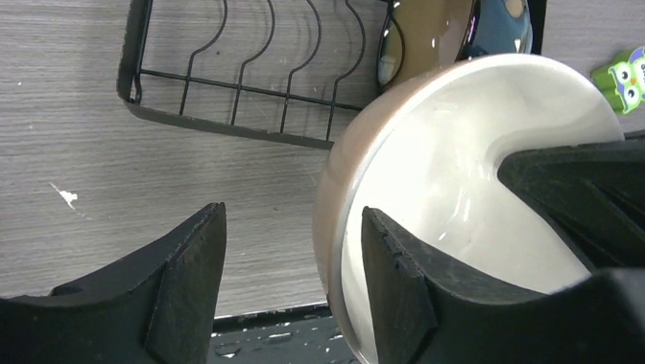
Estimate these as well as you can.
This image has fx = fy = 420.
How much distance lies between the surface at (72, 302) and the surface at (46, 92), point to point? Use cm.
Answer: 26.5 centimeters
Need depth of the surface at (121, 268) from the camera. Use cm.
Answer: 8.8 centimeters
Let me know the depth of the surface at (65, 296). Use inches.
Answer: 2.7 inches
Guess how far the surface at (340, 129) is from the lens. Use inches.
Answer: 13.3 inches
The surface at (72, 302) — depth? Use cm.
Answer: 6.5 centimeters
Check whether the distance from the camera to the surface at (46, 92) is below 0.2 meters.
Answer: no
